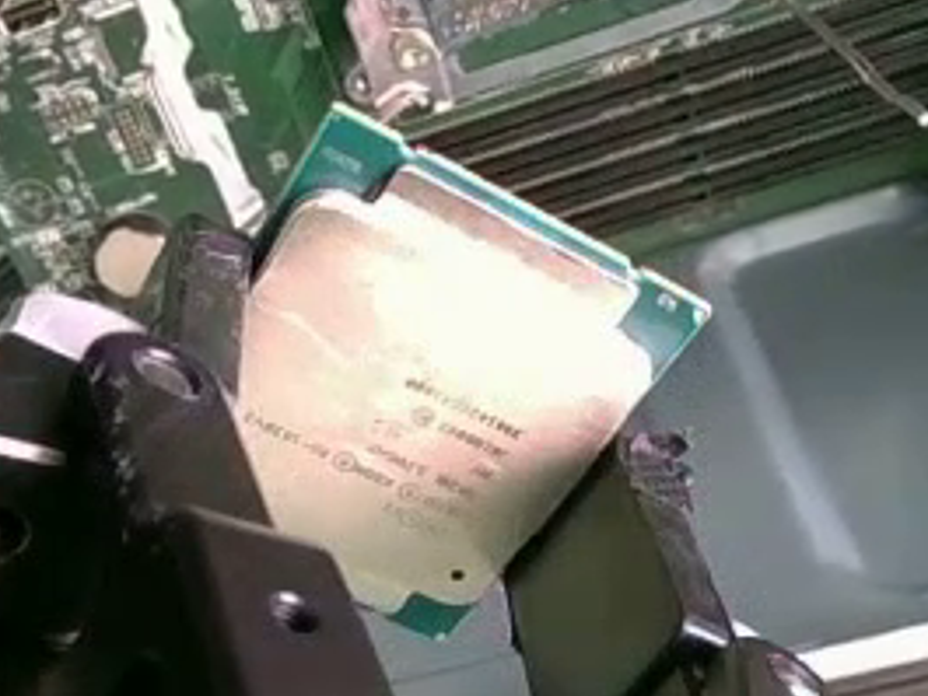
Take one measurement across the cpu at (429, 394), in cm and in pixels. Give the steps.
Real size: about 4.2 cm
Edge pixels: (247, 293), (581, 478)
Apparent size = sqrt((581 - 247)^2 + (478 - 293)^2) = 382 px
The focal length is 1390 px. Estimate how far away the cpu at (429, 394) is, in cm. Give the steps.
Depth = focal length * real size / apparent size = 1390 * 4.2 / 382 = 15.3 cm
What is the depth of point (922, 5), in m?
0.296
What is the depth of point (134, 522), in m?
0.095
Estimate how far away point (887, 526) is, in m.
0.243
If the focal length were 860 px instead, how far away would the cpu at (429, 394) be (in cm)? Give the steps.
Depth = focal length * real size / apparent size = 860 * 4.2 / 382 = 9.5 cm
